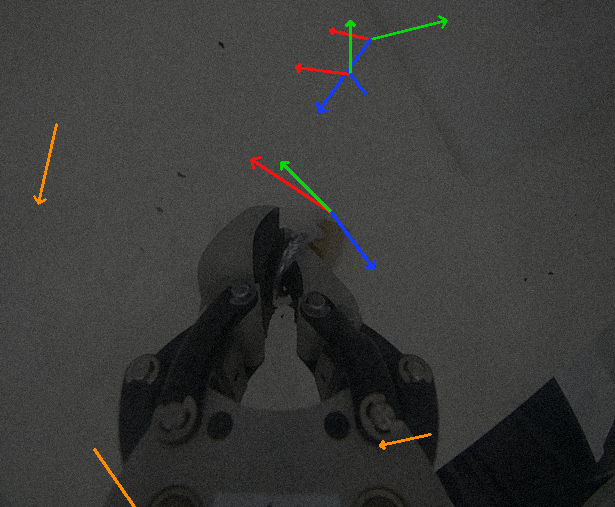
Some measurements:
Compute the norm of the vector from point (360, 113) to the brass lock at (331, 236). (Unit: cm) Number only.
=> 8
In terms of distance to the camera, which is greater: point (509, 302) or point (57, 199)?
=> point (509, 302)
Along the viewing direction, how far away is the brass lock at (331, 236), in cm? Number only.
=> 17
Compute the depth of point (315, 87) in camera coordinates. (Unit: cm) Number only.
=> 16
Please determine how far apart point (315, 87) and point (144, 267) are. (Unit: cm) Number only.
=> 15
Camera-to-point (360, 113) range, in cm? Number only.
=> 16
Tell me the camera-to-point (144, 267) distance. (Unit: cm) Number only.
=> 16
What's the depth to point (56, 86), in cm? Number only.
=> 14
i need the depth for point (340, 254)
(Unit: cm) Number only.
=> 17
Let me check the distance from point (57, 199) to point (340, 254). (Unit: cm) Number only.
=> 17
